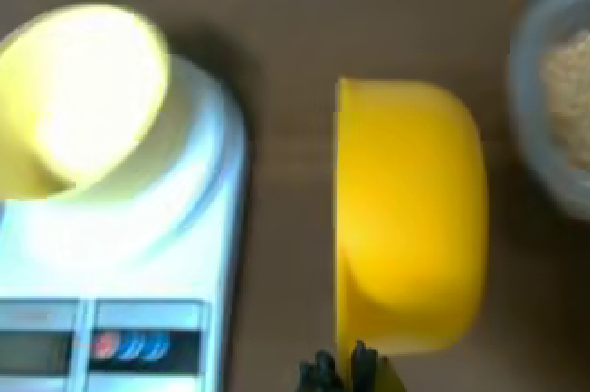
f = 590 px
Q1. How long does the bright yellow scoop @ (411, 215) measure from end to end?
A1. It measures roughly 0.056 metres.

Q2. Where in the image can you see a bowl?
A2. (62, 102)

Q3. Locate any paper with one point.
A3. I can't find the paper in this picture.

